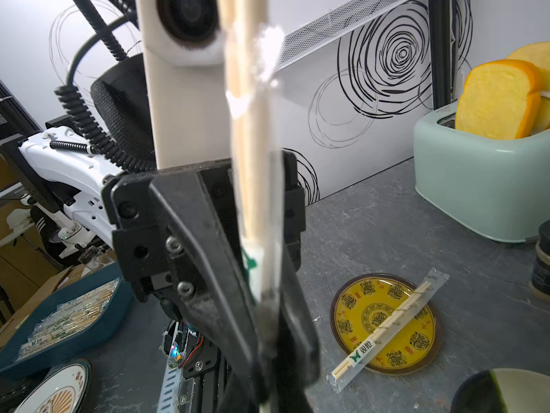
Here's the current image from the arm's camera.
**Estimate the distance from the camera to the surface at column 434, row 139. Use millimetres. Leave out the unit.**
425

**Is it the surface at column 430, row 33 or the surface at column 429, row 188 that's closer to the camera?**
surface at column 429, row 188

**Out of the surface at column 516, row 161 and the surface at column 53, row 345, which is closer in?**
surface at column 516, row 161

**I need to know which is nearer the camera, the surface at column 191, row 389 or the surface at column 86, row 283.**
surface at column 191, row 389

